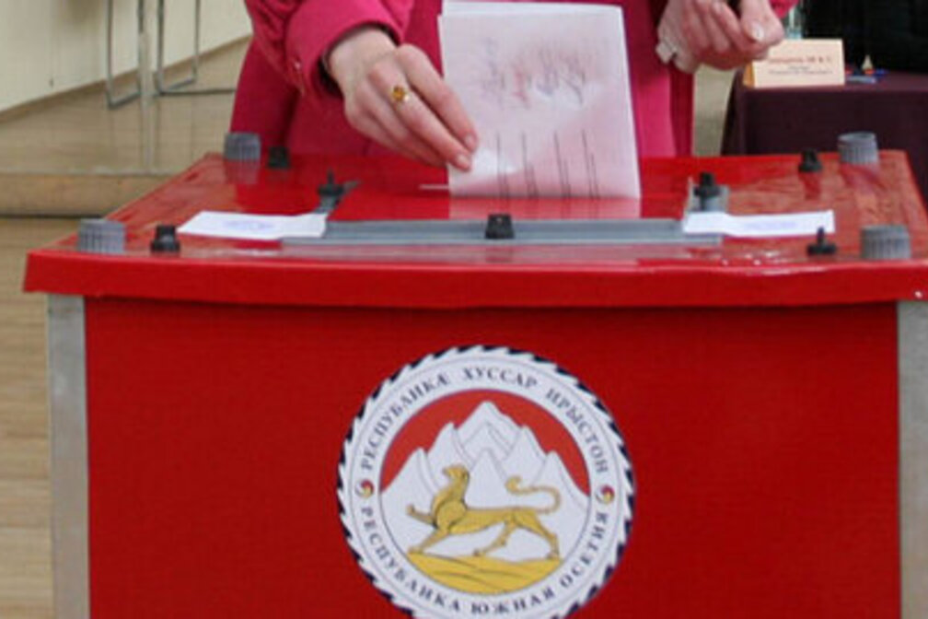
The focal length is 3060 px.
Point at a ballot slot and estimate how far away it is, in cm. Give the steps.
Position in the image: (522, 232)
Edge pixels: (284, 239), (718, 236)
Apparent size = sqrt((718 - 284)**2 + (239 - 236)**2) = 434 px
Physical size ~ 30.8 cm
Depth = focal length * physical size / apparent size = 3060 * 30.8 / 434 = 217.2 cm
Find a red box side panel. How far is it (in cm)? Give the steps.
Position in the image: (667, 379)
Edge pixels: (92, 449), (897, 455)
Apparent size = sqrt((897 - 92)**2 + (455 - 449)**2) = 805 px
Physical size ~ 55.7 cm
Depth = focal length * physical size / apparent size = 3060 * 55.7 / 805 = 211.7 cm
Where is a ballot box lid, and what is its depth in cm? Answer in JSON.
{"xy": [514, 262], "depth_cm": 210.1}
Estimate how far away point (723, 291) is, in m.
2.068
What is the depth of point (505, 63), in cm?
220.1
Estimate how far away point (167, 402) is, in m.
2.144
